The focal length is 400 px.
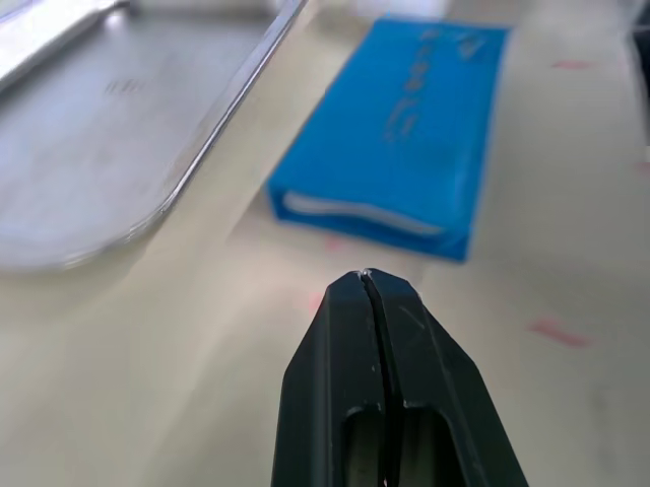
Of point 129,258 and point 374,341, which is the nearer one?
point 374,341

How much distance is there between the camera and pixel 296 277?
14.6cm

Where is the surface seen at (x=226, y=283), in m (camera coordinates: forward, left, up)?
(0.145, 0.036, -0.015)

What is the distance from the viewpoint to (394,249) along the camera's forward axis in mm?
153

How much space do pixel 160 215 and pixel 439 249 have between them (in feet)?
0.36

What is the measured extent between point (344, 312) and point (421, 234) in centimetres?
8.0

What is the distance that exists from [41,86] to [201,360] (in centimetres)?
23.4

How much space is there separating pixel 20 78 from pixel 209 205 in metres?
0.20

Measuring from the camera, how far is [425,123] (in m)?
0.17

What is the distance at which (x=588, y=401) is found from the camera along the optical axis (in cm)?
11.5

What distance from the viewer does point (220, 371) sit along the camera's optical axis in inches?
4.88

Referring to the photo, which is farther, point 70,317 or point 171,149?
point 171,149

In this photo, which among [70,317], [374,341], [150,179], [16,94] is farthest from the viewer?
[16,94]

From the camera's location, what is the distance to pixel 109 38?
0.952 feet

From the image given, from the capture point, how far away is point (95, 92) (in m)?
0.24

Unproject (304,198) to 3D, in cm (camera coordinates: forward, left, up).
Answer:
(15.1, 0.8, 1.7)

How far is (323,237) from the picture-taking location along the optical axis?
158 mm

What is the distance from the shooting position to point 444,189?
0.15m

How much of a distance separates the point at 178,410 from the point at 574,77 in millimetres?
250

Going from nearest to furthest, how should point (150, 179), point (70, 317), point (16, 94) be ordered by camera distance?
point (70, 317), point (150, 179), point (16, 94)

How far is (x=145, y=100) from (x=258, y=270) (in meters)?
0.14

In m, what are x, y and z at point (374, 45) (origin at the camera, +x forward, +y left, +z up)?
(0.222, -0.027, 0.110)
